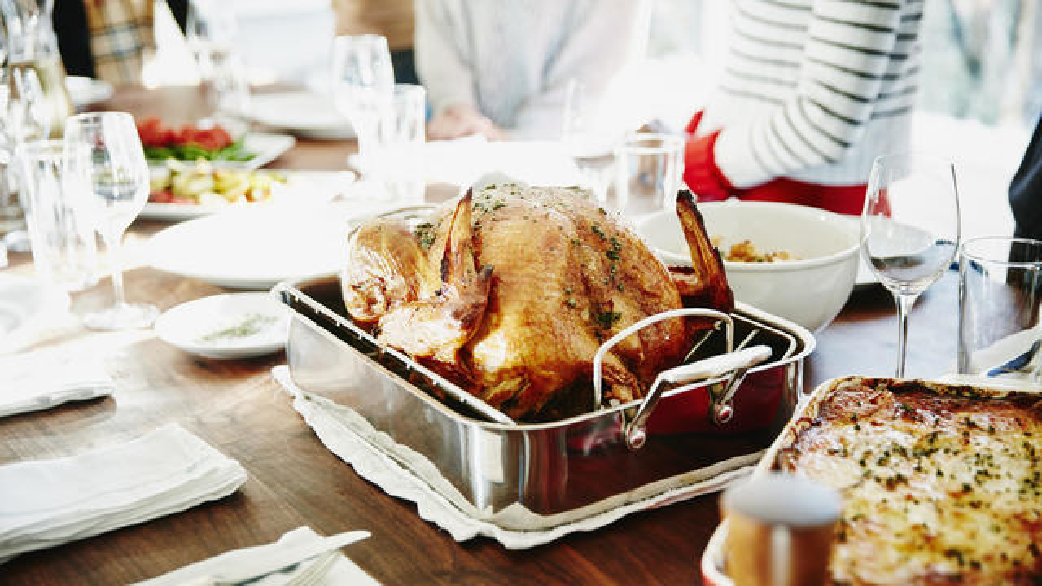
The stainless steel roasting pan seen at column 551, row 446 from the roasted turkey seen at column 529, row 295, distance (centimeters)?
=> 15.5 centimeters
What is the depth value of the wine glass seen at column 909, row 228 (centimeters)?
=> 123.5 centimeters
Could a parallel gripper set to 10 centimeters close around the wine glass seen at column 909, row 228? Answer yes or no.
=> yes
Say the depth of the white serving bowl. Answer in centimeters.
=> 149.1 centimeters
In the real world, how long is the stainless steel roasting pan (centimeters)?
=> 37.0 centimeters
